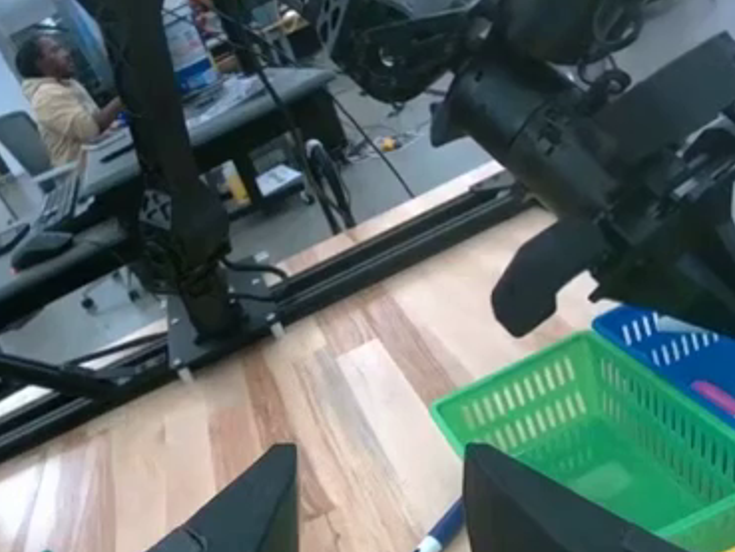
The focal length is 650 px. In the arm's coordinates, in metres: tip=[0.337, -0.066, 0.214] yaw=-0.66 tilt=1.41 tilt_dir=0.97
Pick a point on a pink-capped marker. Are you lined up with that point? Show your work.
Pink-capped marker: at (718, 391)
Where the gripper would land, going straight down: below the image
Offset right in the image ≈ 0.168 m
Offset up in the image ≈ 0.239 m
Image right, in the arm's axes = (cos(yaw), sin(yaw)) = (cos(-0.66), sin(-0.66)) = (0.790, -0.613)
Image up, in the arm's axes = (-sin(yaw), cos(yaw)) = (0.613, 0.790)
Move = offset right * image right + offset up * image up = 0.168 * (0.790, -0.613) + 0.239 * (0.613, 0.790) = (0.279, 0.086) m
Target = tip + move = (0.337, -0.066) + (0.279, 0.086) = (0.616, 0.020) m
Length of the move = sqrt(0.279^2 + 0.086^2) = 0.292 m
Lined up (within 0.02 m)? 0.292 >= 0.02, so no
